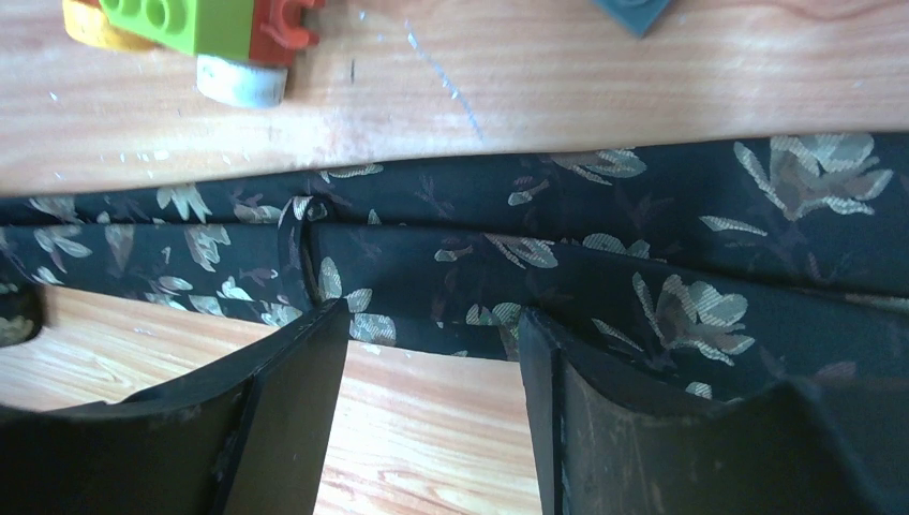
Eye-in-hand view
<question>Are the gripper fingertips closer than 0.023 metres to the cloth near x=600, y=246?</question>
<answer>No</answer>
